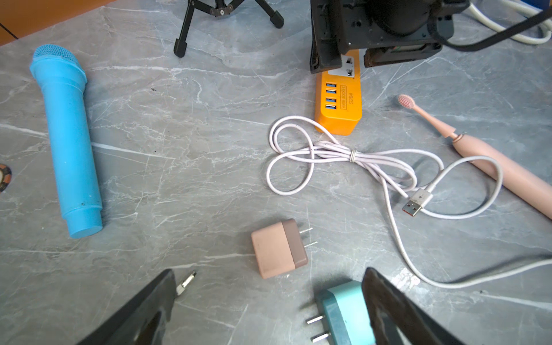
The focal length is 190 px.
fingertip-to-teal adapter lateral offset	Right by 6.3 cm
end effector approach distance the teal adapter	4.0 cm
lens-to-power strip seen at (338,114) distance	22.6 cm
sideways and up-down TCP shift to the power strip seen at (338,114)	Right by 7.9 cm, then up by 3.9 cm
